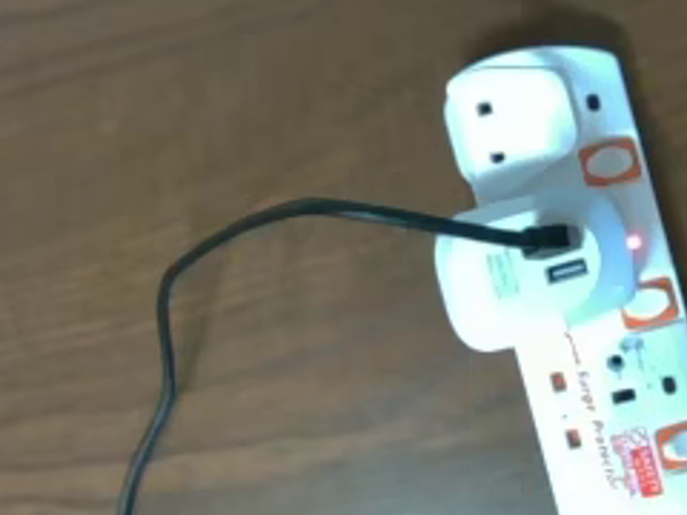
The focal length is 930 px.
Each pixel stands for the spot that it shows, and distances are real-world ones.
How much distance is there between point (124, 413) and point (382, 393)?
0.12 metres

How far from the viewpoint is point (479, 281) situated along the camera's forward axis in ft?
1.05

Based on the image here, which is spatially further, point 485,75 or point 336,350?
point 336,350

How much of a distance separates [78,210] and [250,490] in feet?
0.49

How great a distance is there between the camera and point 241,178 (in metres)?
0.42

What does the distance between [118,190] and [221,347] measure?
86 mm

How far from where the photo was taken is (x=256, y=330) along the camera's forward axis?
1.352 feet

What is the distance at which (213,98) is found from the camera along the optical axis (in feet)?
1.38

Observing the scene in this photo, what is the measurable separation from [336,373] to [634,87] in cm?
17.0

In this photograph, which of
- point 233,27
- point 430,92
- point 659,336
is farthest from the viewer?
point 233,27

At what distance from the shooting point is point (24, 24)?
0.45 meters

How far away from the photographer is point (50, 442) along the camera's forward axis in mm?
445

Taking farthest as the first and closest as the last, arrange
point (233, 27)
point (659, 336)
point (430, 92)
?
point (233, 27) → point (430, 92) → point (659, 336)

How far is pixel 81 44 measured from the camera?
0.44 metres

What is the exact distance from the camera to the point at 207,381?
0.42m

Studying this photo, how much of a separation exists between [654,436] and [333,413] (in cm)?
13.7

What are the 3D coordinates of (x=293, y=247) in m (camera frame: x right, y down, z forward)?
(-0.020, -0.004, 0.407)

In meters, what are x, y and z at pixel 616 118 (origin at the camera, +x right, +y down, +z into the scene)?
(0.103, -0.052, 0.341)

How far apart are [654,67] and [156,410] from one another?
26.0 centimetres

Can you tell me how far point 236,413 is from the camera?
414mm

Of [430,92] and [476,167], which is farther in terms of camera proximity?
[430,92]

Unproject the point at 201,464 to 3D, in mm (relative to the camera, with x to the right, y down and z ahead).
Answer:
(-61, 92, 419)
